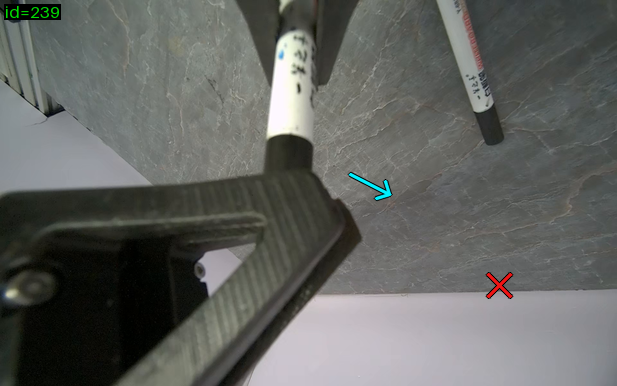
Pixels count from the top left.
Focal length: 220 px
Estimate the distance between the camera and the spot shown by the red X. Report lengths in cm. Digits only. 31.6
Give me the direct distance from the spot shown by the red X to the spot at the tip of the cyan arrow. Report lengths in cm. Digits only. 21.5
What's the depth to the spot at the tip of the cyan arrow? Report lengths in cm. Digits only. 28.4
